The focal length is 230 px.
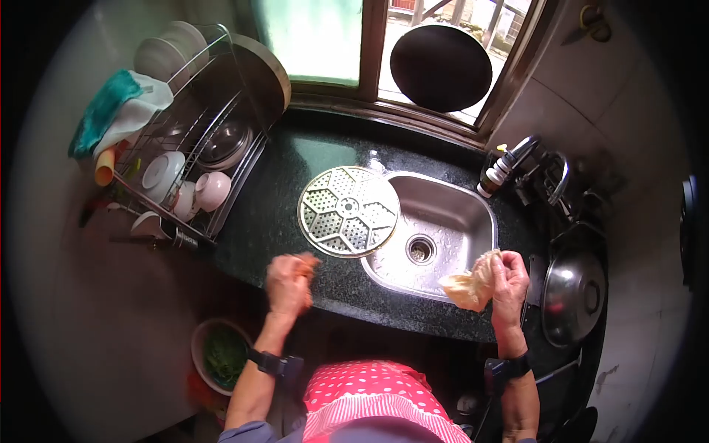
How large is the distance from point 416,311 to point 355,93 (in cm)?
64.7

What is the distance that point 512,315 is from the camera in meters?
0.255

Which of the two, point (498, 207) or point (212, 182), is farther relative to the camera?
point (498, 207)

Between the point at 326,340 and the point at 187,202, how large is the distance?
0.927 meters

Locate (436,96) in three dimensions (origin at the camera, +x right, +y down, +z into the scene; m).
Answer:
(0.264, -0.434, 0.591)

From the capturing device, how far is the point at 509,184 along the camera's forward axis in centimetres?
66.9

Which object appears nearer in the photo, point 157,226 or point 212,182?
point 157,226

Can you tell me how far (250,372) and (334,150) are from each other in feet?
2.075

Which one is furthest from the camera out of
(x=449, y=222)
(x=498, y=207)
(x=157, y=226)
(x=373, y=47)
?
(x=449, y=222)

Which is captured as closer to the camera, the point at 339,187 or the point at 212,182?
the point at 212,182

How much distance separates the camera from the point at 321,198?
2.016ft

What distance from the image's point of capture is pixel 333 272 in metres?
0.546

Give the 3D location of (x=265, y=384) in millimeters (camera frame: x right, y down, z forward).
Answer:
(-149, 256, 302)

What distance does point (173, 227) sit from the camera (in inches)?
14.88

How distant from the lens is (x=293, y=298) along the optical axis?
1.287ft

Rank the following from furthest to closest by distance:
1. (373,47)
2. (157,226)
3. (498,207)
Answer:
(498,207)
(373,47)
(157,226)

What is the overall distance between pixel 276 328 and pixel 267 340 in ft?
0.096

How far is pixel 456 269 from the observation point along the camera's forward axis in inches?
28.17

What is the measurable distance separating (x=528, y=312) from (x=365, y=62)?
2.781 ft

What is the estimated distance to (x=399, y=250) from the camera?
744mm

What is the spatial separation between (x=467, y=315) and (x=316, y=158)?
24.52 inches

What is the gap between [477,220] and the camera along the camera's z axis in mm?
670

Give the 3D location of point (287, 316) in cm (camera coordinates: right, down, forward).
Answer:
(-11.5, 14.6, 37.3)
